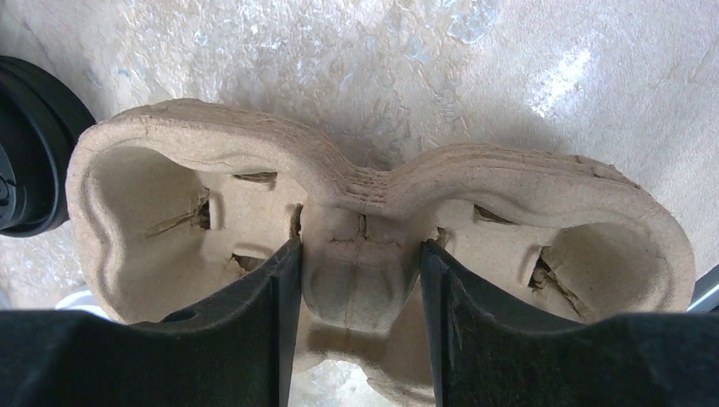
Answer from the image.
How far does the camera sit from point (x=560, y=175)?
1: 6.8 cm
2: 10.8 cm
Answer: 2
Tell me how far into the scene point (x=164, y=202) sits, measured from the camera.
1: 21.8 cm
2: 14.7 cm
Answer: 2
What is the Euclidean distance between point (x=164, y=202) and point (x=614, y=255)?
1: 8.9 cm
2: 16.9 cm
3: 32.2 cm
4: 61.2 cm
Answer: 2
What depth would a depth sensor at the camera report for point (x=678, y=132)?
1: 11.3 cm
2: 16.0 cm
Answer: 2
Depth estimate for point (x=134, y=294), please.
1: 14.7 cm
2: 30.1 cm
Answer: 1
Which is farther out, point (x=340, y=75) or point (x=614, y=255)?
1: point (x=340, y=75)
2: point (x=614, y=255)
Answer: 1
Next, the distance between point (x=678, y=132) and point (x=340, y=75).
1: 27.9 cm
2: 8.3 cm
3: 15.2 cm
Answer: 3
